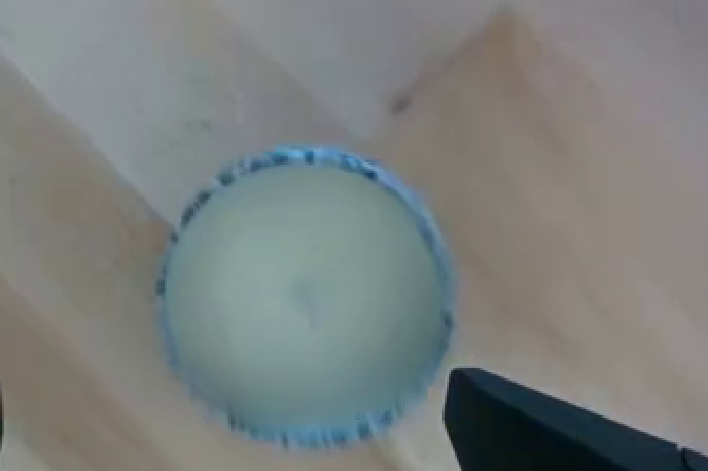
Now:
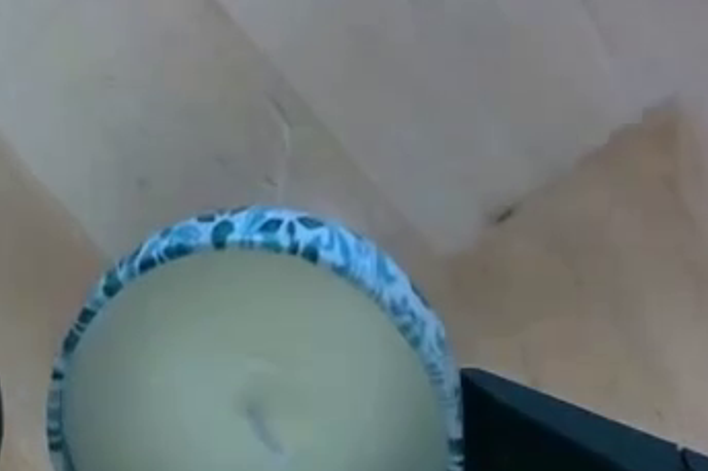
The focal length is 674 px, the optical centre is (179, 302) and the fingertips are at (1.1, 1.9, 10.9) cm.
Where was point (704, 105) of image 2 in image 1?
[529, 7]
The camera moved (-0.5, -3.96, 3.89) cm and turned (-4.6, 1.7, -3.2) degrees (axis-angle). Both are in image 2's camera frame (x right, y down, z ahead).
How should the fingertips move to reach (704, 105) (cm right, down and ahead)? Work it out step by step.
Match in image 1: (529, 7)
Lens distortion: small
Without the rotation = (529, 7) rotated by (4.6, -1.7, 3.2) degrees = (534, -34)
Shift in x = 534 − 704 = -170 px
Pixels from centre = 534 − 179 = 355 px
Depth = (focal length × move right − pixels from centre × move ahead) ÷ shift = (674 × (-0.5) − 355 × 3.89) ÷ (-170) = (-337 − 1380.95) ÷ (-170) = -1717.95 ÷ (-170) = 10.1 cm
Right of the camera = (x − centre x) × depth ÷ focal length = (704 − 179) × 10.1 ÷ 674 = 7.9 cm
Down from the camera = (y − centre y) × depth ÷ focal length = (105 − 302) × 10.1 ÷ 674 = -3.0 cm
From the fingertips = (right, down, depth) − fingertips = (7.9, -3.0, 10.1) − (1.1, 1.9, 10.9) = (6.8, -4.9, -0.8) cm
Between the fingers? no
